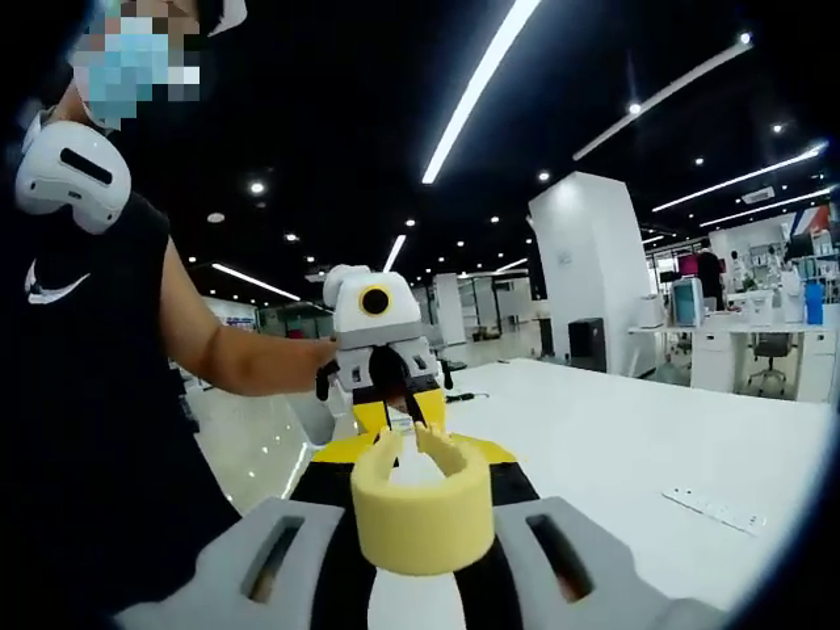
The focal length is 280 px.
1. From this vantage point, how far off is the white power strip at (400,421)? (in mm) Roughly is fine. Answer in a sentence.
Relative to the camera, the white power strip at (400,421) sits at a depth of 1095 mm.
